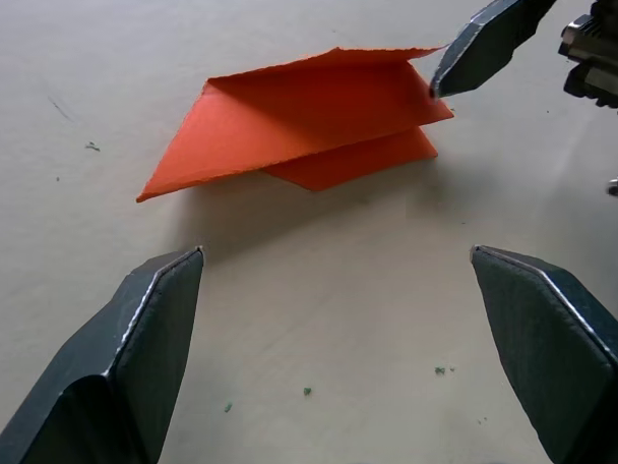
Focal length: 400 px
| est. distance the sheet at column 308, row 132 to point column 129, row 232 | 73 mm |
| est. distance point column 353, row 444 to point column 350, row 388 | 16 mm |
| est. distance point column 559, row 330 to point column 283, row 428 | 80 mm |
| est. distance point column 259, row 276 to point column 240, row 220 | 24 mm |
